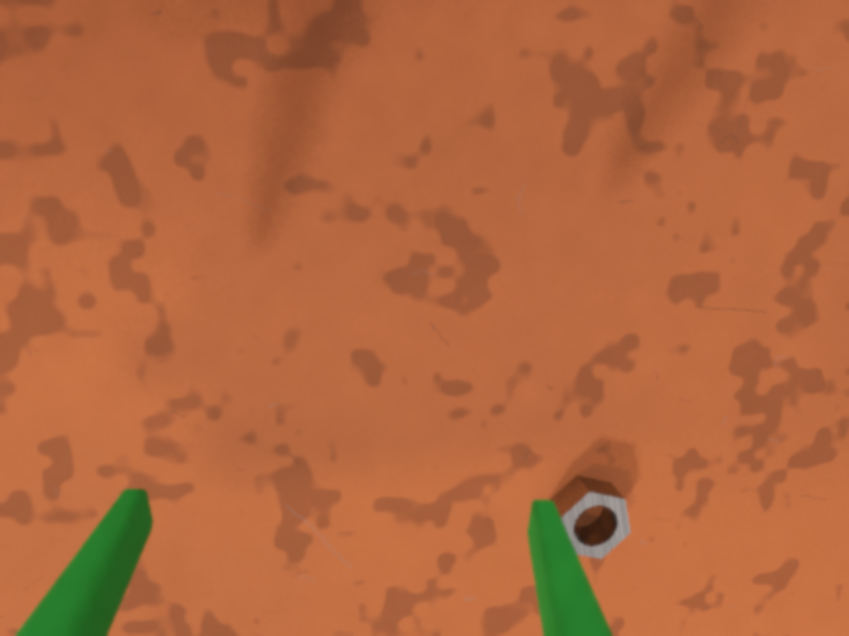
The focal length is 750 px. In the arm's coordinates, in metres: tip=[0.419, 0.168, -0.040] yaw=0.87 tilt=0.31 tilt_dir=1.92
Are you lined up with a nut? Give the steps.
Nut: pixel (606, 522)
Where the gripper would land: (329, 414)
Gap right in the image ~ 0.053 m
Gap up in the image ~ -0.024 m
Image right, in the arm's axes = (cos(yaw), sin(yaw)) = (cos(0.87), sin(0.87)) = (0.645, 0.764)
Image up, in the arm's axes = (-sin(yaw), cos(yaw)) = (-0.764, 0.645)
Move = gap right * image right + gap up * image up = 0.053 * (0.645, 0.764) + (-0.024) * (-0.764, 0.645) = (0.053, 0.025) m
New position = tip + move = (0.419, 0.168) + (0.053, 0.025) = (0.472, 0.193) m
Distance to move = sqrt(0.053**2 + 0.025**2) = 0.059 m
Lined up (within 0.02 m)? 0.059 >= 0.02, so no
